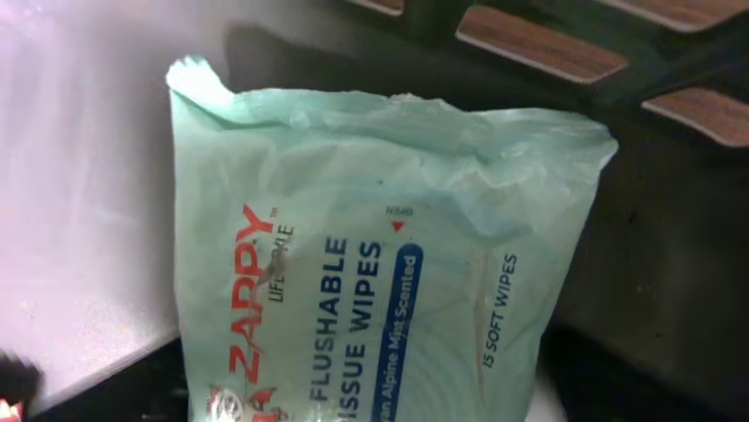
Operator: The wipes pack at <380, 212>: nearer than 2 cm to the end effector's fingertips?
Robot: No.
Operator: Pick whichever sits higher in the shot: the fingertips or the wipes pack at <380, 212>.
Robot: The wipes pack at <380, 212>.
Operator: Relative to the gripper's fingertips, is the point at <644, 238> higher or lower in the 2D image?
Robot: Higher.
